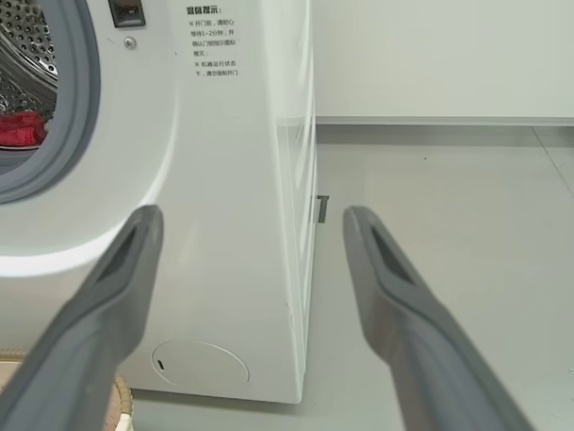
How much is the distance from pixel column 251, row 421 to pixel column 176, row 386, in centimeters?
9.4
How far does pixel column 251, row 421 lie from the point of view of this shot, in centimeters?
52.6
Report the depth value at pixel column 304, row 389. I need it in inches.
21.9
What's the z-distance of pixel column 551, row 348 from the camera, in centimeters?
58.6
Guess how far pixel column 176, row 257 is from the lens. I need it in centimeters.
39.0
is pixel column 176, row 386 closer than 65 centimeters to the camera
yes
